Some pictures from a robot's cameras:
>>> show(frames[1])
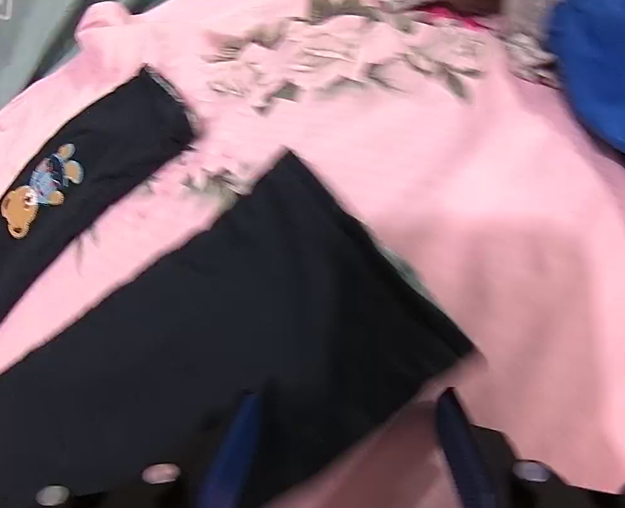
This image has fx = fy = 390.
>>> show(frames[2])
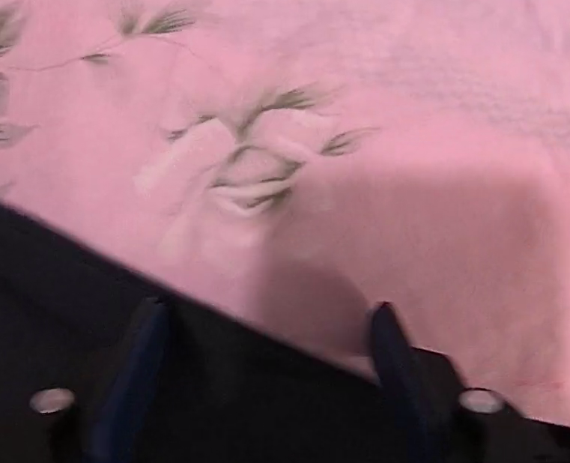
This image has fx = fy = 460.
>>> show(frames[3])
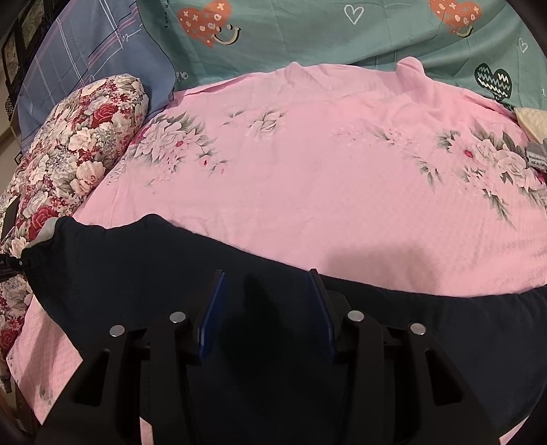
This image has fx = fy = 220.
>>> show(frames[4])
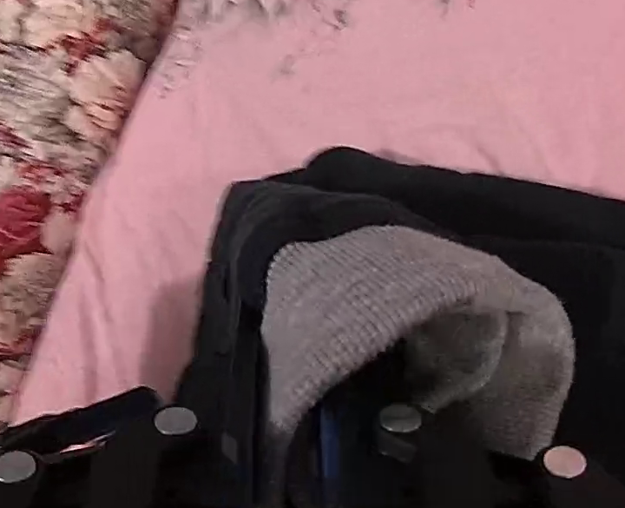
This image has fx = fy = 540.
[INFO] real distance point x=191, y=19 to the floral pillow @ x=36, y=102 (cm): 15.8
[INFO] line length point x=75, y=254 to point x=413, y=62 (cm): 32.3
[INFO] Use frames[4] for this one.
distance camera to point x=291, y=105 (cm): 31.1
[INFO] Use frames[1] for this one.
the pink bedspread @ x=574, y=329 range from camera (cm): 12.0
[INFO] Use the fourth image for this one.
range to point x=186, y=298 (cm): 31.4
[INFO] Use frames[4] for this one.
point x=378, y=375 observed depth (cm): 8.9
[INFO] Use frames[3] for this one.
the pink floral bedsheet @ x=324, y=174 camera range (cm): 23.2
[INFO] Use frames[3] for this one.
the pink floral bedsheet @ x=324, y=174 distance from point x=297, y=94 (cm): 21.2
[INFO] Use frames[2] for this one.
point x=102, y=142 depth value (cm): 11.8
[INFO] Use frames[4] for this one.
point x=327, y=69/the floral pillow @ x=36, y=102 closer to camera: point x=327, y=69
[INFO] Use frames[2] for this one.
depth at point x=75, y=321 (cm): 10.4
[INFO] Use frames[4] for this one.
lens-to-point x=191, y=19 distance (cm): 43.7
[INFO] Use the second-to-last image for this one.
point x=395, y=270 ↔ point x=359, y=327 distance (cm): 10.6
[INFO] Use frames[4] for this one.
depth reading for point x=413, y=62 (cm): 25.8
